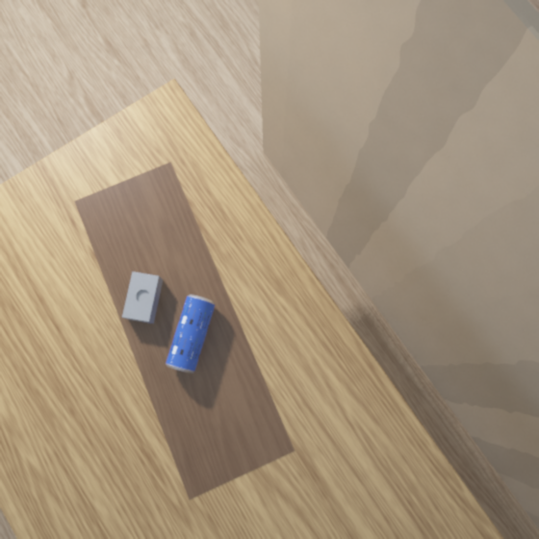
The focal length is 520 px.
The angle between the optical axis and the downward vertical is 11 degrees.
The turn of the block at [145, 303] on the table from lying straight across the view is 80 degrees.
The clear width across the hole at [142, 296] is 25 mm.
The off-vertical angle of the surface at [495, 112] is 0 degrees.
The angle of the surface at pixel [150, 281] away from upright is 90 degrees.
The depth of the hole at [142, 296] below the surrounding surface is 5 mm.
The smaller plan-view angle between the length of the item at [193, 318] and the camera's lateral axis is 74 degrees.
